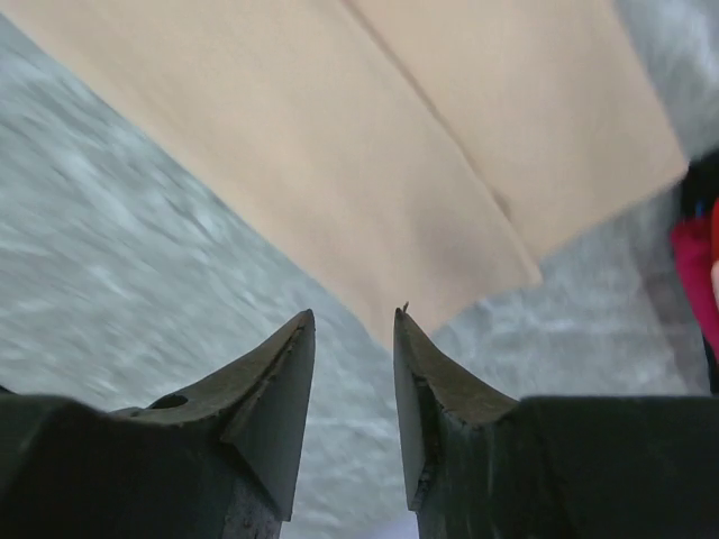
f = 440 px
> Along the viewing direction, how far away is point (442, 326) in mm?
311 millimeters.
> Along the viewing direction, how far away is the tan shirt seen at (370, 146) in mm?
238 millimeters.
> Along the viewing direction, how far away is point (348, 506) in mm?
429 millimeters.
